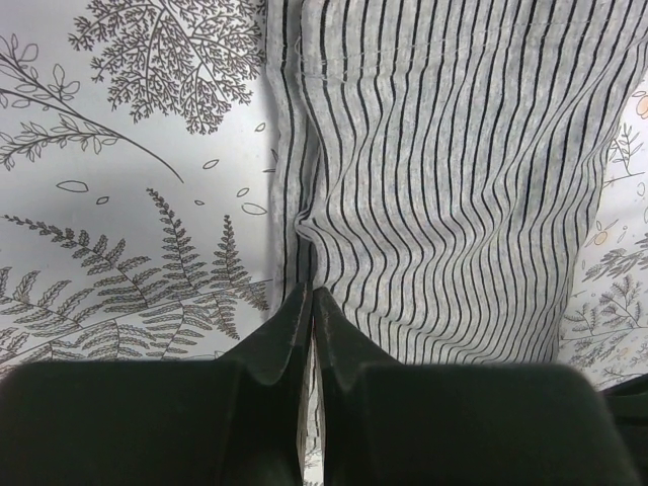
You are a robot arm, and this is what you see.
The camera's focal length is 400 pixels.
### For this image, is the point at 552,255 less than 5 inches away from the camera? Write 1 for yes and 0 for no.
0

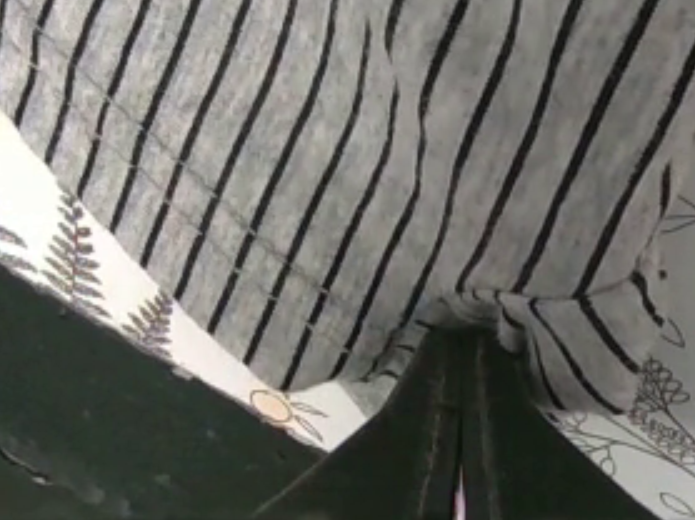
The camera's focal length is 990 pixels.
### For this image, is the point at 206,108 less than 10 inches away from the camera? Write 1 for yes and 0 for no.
1

